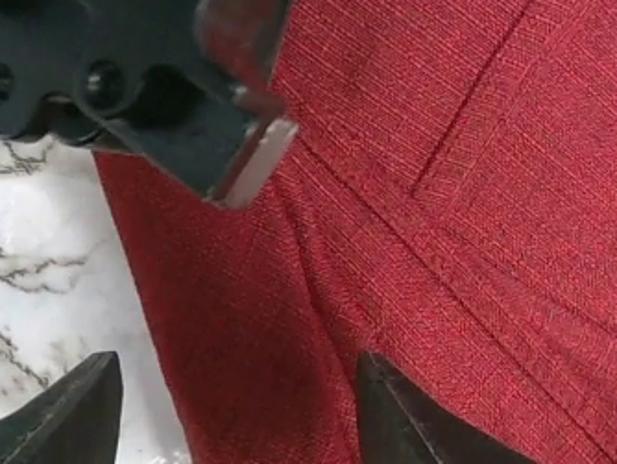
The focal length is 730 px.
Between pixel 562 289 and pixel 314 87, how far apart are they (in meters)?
0.087

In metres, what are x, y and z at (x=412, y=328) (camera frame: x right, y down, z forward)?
(0.026, 0.024, 0.182)

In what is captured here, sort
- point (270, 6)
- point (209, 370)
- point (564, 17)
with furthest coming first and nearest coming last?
point (564, 17) → point (209, 370) → point (270, 6)

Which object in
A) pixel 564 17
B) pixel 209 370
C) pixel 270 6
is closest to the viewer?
pixel 270 6

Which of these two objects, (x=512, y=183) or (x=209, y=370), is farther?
(x=512, y=183)

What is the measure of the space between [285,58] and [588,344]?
0.365 feet

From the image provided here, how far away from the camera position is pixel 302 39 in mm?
166

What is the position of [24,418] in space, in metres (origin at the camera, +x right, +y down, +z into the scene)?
(-0.042, 0.028, 0.103)

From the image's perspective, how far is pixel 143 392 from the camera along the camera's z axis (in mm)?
173

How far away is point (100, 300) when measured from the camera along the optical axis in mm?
167

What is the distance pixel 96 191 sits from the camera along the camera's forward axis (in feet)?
0.534

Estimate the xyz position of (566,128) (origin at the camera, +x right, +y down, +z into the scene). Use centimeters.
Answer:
(6.5, -2.6, 18.9)

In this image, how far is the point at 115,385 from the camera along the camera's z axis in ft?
0.474

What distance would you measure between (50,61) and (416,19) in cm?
12.6

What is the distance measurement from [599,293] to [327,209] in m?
0.083

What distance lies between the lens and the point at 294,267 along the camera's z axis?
16.6 centimetres

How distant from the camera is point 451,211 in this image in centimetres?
18.4

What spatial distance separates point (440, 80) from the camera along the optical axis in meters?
0.177

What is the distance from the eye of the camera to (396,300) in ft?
0.590

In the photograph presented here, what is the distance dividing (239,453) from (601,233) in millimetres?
112

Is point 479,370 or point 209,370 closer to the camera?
point 209,370
